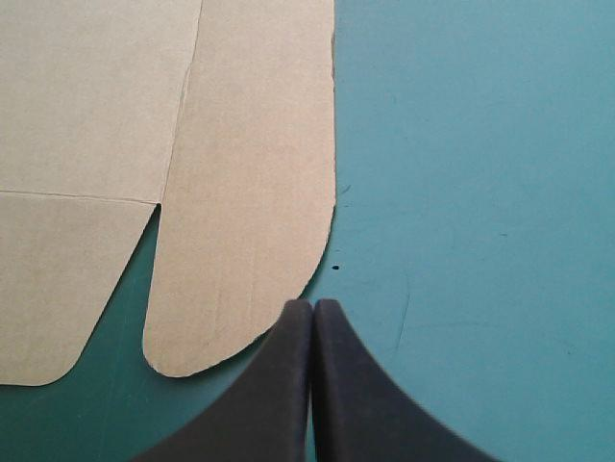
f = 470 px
Give me the range from the camera to the point at (338, 447). Measure in centimeters.
=> about 6.3 cm
Need depth of the point at (68, 59) from the camera. Measure in centimeters.
=> about 30.0 cm
What is the depth value of the point at (61, 67) in centimeters?
=> about 29.6 cm
